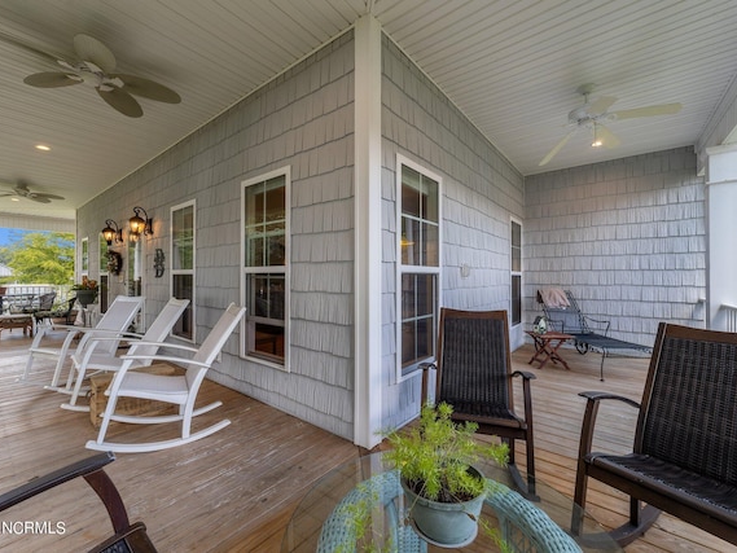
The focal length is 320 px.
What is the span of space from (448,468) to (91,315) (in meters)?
8.64

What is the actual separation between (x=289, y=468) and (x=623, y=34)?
434 centimetres

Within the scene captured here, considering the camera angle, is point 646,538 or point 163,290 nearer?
point 646,538

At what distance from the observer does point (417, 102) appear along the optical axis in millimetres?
3066

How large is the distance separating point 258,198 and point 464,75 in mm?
2523

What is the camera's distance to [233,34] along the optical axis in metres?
2.68

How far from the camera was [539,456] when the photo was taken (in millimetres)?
2382

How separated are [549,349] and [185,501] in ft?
16.6

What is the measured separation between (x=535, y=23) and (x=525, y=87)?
941mm

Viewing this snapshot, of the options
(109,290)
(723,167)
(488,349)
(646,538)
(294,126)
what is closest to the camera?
(646,538)

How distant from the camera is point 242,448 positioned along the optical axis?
2.38 m

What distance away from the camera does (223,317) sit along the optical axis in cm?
303

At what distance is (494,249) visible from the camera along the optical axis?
16.0ft

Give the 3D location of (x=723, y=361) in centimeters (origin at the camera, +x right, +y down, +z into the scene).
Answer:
(175, 42, 159)

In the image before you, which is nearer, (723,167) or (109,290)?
(723,167)

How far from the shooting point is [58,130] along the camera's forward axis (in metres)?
4.35

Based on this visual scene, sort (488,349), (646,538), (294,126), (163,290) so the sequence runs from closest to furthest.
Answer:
(646,538) < (488,349) < (294,126) < (163,290)

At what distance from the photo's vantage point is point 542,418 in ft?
9.85

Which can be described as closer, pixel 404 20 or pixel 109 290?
pixel 404 20

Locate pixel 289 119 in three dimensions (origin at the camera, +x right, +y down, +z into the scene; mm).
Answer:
(-783, -1537, 3078)

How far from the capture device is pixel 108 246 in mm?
6990

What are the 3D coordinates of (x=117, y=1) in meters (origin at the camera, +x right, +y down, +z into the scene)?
(-1.89, -2.06, 2.33)

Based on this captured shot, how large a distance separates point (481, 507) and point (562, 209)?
616 centimetres
